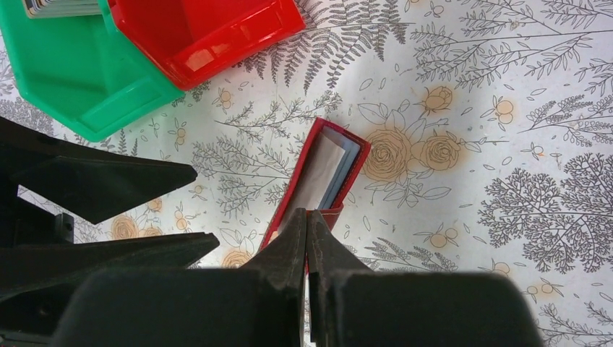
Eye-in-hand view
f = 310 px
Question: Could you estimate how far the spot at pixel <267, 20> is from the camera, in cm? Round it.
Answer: Approx. 23 centimetres

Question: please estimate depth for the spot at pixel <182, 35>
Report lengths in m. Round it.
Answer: Approx. 0.28 metres

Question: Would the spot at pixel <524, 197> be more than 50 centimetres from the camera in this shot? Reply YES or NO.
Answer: NO

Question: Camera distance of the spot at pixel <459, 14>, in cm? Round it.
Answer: Approx. 22 centimetres

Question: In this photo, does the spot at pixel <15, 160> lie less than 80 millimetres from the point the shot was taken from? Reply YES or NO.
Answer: NO

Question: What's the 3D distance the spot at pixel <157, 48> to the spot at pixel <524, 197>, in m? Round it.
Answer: Approx. 0.29 metres

